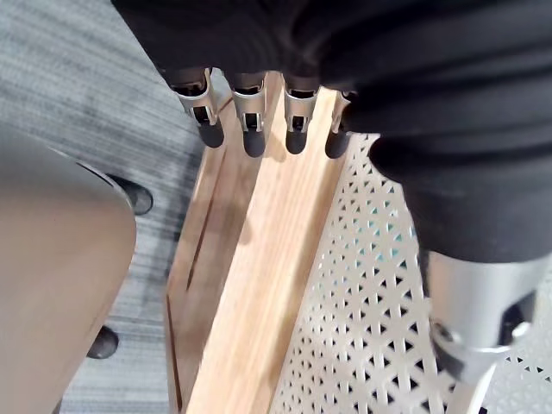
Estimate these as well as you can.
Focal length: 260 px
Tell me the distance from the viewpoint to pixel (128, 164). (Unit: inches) Close to 20.6 inches.
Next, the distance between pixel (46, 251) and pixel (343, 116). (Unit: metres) It comes to 0.144 metres.
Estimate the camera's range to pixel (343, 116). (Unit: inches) Estimated at 2.5 inches.
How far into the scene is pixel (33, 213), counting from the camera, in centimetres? Somewhere near 11.5 centimetres.
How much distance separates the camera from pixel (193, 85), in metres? The depth is 0.111 metres.
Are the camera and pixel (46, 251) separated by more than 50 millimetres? yes
